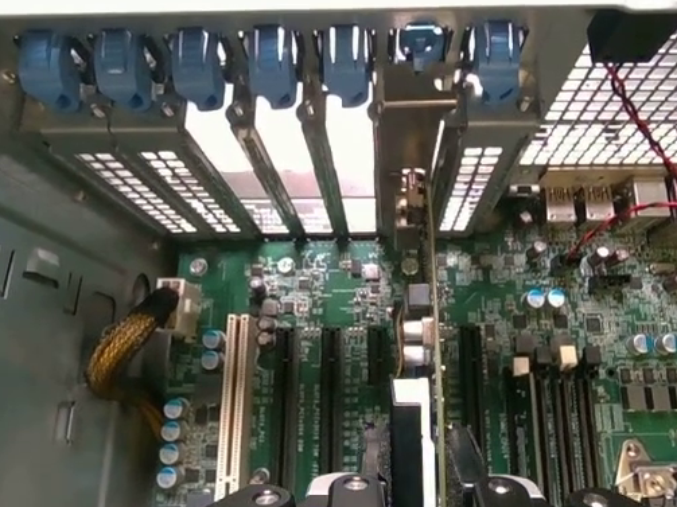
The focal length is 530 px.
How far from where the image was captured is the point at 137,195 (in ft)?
0.661

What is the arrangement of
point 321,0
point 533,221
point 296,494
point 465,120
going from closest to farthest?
point 321,0, point 465,120, point 296,494, point 533,221

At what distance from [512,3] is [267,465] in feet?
0.652

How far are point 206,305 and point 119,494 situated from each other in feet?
0.273

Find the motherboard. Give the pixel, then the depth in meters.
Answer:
(644,319), 0.232 meters

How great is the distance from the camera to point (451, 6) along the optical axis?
109 mm

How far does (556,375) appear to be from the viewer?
0.221 m

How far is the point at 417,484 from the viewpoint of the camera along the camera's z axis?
14.5 centimetres

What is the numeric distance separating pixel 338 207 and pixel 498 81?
9.4 cm

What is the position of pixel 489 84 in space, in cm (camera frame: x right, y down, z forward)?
(4.1, -4.6, 13.9)

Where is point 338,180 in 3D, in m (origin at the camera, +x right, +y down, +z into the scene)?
(0.000, -0.027, 0.193)

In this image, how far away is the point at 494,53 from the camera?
5.26 inches

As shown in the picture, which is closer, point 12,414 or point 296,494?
point 12,414

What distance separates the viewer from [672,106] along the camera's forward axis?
171mm

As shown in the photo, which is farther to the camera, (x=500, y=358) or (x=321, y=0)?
(x=500, y=358)

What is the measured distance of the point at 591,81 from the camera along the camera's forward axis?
15.9 centimetres

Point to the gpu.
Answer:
(416, 424)

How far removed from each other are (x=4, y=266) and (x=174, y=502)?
126mm

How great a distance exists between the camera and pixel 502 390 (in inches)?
9.00
